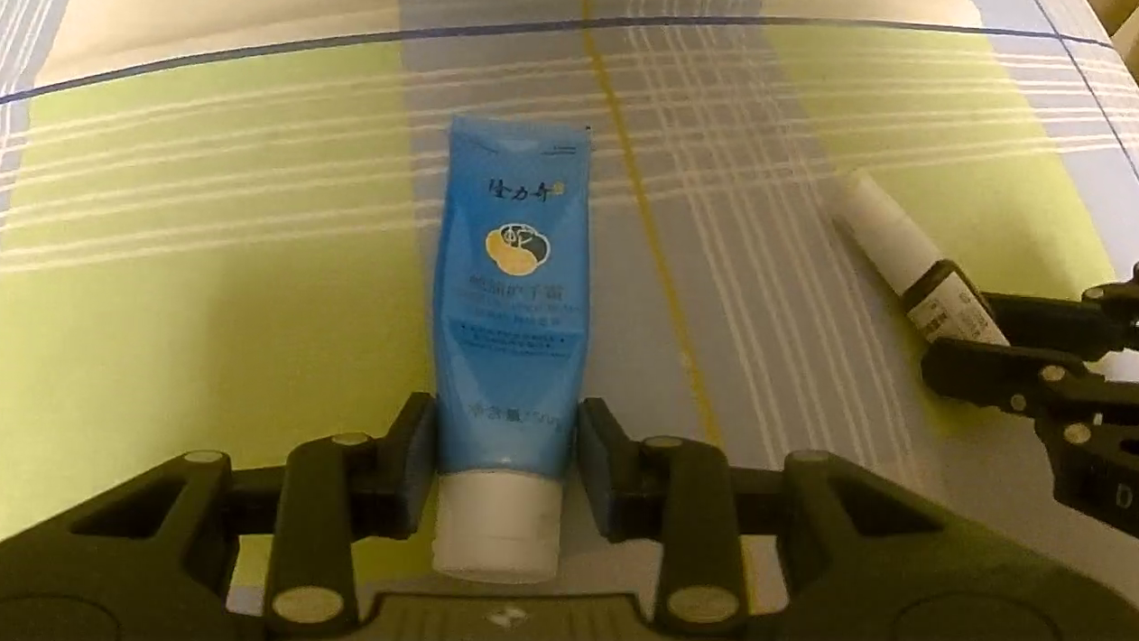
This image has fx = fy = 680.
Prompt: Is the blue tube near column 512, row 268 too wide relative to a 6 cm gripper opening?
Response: no

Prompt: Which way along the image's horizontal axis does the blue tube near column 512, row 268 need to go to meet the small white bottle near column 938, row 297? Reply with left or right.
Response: right

